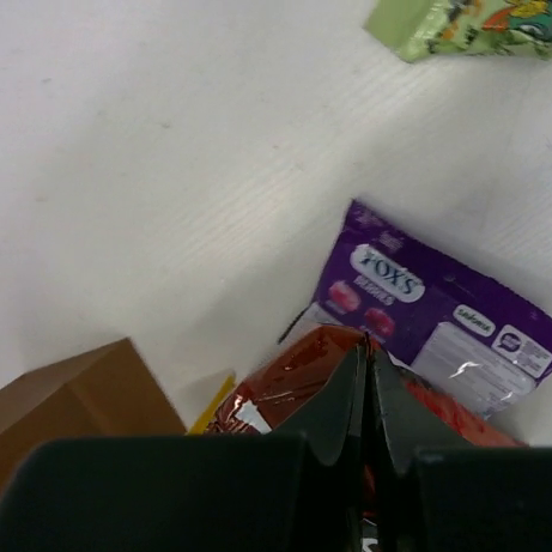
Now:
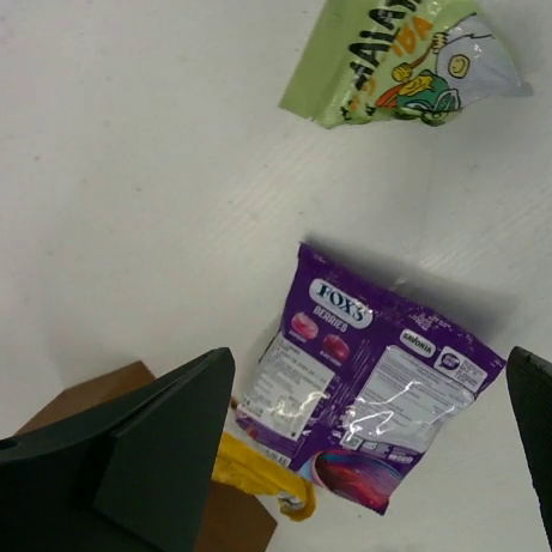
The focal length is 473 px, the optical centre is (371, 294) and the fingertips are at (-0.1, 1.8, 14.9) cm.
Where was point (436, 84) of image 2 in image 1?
out of view
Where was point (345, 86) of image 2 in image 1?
[435, 16]
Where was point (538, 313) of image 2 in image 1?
out of view
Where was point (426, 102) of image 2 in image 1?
[541, 26]
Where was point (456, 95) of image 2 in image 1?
out of view
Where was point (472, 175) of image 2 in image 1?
out of view
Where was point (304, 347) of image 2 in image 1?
[343, 320]
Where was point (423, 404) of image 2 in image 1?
[478, 389]
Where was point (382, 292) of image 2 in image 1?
[440, 259]
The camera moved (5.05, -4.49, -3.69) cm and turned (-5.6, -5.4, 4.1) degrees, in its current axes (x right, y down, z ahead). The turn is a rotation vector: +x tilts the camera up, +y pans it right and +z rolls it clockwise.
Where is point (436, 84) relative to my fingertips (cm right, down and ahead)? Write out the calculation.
In image 1: out of view, so can't triangulate
Estimated depth ≈ 20.2 cm
Right of the camera = (x - centre x) × depth / focal length = (436 - 371) × 20.2 / 473 = 2.8 cm
Down from the camera = (y - centre y) × depth / focal length = (84 - 294) × 20.2 / 473 = -9.0 cm
Offset = (right, down, depth) - fingertips = (2.8, -9.0, 20.2) - (-0.1, 1.8, 14.9) = (2.9, -10.8, 5.3) cm
Between the fingers? no
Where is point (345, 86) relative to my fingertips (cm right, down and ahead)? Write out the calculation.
In image 1: (435, 16)
Lens distortion: small
With the camera's turn undone = (435, 16) rotated by (5.6, 5.4, -4.1) degrees = (463, -61)
Disparity in y = -61 - 86 = -147 px
Pixels from centre = -61 - 294 = -355 px
Depth = (focal length × move down - pixels from centre × move ahead) / disparity = (473 × (-4.49) - (-355) × (-3.69)) / (-147) = (-2123.77 - 1309.95) / (-147) = -3433.72 / (-147) = 23.4 cm
Right of the camera = (x - centre x) × depth / focal length = (345 - 371) × 23.4 / 473 = -1.3 cm
Down from the camera = (y - centre y) × depth / focal length = (86 - 294) × 23.4 / 473 = -10.3 cm
Offset = (right, down, depth) - fingertips = (-1.3, -10.3, 23.4) - (-0.1, 1.8, 14.9) = (-1.2, -12.1, 8.5) cm
Between the fingers? no
